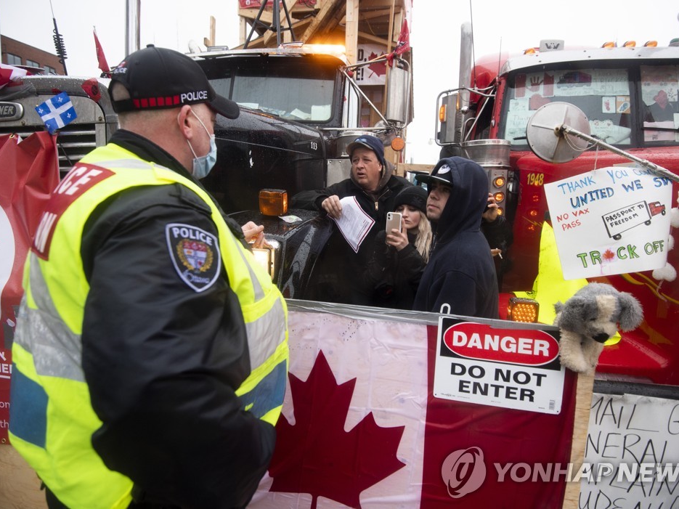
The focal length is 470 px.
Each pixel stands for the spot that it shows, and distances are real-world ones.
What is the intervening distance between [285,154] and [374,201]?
2.65ft

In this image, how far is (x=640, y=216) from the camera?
240cm

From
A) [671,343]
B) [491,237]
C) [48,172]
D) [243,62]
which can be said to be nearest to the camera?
[48,172]

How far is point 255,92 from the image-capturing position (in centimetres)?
486

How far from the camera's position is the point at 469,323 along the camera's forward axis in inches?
75.2

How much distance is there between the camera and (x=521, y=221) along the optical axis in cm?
445

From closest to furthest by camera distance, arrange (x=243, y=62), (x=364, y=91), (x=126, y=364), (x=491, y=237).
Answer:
1. (x=126, y=364)
2. (x=491, y=237)
3. (x=243, y=62)
4. (x=364, y=91)

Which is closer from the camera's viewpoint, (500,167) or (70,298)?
(70,298)

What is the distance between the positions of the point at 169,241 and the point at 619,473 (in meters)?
2.10

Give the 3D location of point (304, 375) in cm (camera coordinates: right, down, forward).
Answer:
(-16, 55, 214)

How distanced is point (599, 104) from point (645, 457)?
367cm

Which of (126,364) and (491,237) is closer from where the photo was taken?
(126,364)

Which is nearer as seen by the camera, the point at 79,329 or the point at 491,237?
the point at 79,329

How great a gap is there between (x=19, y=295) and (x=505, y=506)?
2553 millimetres

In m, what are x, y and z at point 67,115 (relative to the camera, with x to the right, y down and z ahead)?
(-1.46, -0.74, 2.53)

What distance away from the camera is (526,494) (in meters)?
1.96

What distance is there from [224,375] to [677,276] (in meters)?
2.92

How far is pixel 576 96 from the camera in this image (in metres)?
4.69

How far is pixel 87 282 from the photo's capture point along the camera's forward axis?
115cm

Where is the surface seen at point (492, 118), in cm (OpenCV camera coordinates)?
(171, -152, 531)

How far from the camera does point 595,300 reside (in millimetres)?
1642

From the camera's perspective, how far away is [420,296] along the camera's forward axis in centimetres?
255

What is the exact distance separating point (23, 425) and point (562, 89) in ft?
16.8
